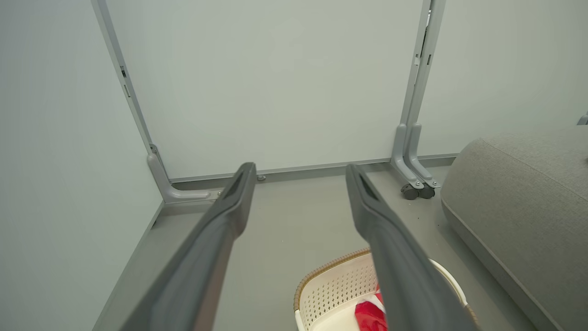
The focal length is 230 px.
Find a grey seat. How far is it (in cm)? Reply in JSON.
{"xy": [515, 189], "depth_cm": 46.4}
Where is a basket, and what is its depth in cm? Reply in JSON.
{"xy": [337, 285], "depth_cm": 49.9}
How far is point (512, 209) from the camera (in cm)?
46.5
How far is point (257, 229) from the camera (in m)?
0.759
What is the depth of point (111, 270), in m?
0.492
